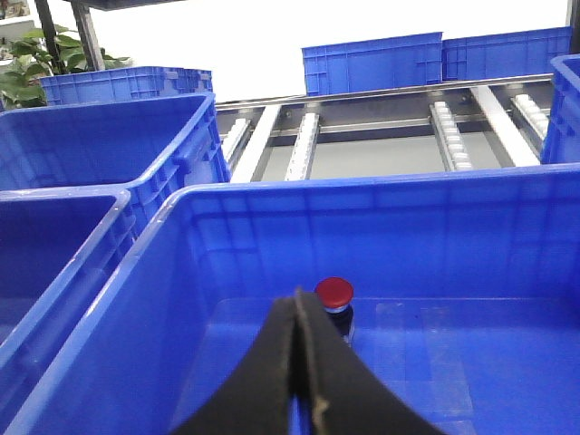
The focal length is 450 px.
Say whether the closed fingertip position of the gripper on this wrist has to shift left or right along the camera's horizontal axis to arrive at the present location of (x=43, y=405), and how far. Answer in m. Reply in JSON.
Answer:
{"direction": "left", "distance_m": 0.151}

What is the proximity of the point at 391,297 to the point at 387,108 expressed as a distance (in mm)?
674

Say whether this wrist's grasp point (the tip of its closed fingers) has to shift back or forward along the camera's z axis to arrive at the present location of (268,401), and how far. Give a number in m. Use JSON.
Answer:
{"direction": "back", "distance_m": 0.047}

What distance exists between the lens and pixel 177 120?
0.796m

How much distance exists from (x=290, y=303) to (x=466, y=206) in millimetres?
376

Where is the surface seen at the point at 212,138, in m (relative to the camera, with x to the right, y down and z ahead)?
(-0.123, -0.113, 0.734)

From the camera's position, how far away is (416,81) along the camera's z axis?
1.421 m

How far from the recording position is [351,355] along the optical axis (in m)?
0.084

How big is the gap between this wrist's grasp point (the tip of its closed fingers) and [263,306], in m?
0.433

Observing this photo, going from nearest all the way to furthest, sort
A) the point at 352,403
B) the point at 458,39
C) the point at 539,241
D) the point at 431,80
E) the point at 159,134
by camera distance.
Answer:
the point at 352,403, the point at 539,241, the point at 159,134, the point at 431,80, the point at 458,39

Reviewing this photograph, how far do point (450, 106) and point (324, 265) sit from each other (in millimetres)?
720

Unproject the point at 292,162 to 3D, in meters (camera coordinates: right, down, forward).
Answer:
(0.010, -0.089, 0.887)

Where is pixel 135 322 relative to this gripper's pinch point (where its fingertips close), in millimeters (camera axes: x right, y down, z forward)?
(-130, 64, 260)

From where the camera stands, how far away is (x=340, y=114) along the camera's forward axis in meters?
1.104

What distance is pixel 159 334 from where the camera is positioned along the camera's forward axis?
16.35 inches

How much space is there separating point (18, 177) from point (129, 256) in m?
0.611

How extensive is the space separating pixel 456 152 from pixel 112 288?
0.674 metres

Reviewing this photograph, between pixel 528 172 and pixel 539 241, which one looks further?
pixel 539 241

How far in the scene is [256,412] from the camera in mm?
66

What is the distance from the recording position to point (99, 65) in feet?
6.869

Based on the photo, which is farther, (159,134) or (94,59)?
(94,59)

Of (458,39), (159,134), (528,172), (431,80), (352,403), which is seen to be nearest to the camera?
(352,403)

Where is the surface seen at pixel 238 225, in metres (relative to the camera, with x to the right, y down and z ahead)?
(-0.054, 0.020, 0.493)

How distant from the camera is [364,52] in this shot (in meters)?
1.411

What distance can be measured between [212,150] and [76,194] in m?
0.269

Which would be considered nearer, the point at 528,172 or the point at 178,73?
the point at 528,172

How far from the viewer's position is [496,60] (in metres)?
1.667
